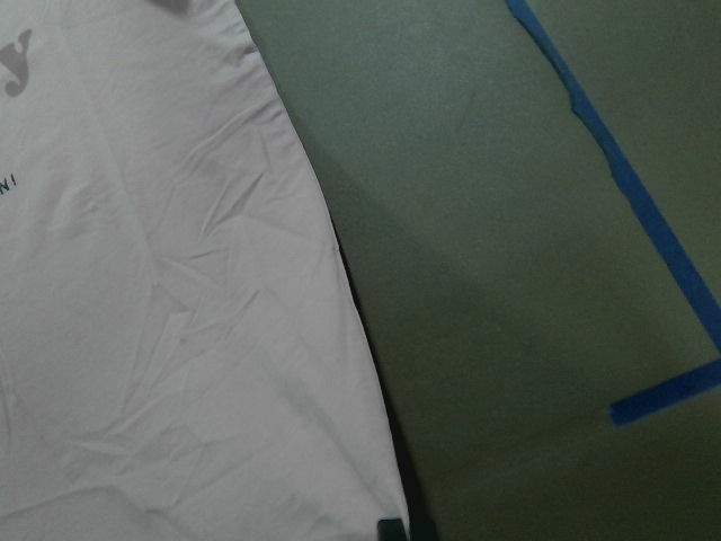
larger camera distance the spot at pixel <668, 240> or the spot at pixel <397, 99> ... spot at pixel <397, 99>
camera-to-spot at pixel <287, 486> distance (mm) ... 257
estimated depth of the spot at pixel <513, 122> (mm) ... 275
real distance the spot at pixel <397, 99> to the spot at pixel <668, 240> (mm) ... 157
